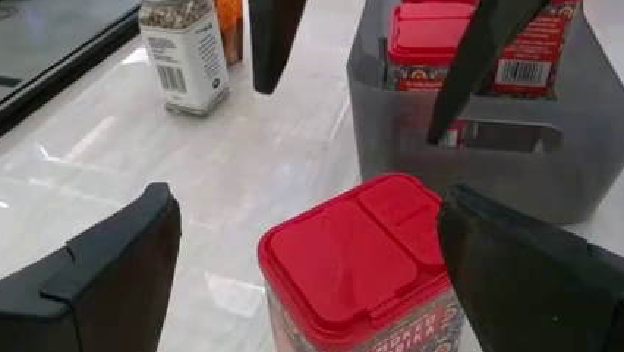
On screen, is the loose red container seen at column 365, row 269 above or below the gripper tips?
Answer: below
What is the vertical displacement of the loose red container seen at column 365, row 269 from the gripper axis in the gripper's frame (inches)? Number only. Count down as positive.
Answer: +1.2
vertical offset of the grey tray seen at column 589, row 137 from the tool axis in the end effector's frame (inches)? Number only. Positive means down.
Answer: +0.8
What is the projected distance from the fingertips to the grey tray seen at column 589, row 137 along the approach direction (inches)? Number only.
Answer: 4.0
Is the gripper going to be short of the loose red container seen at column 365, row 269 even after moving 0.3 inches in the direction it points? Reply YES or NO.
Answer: YES
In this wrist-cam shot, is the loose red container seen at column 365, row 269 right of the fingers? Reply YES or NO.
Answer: YES
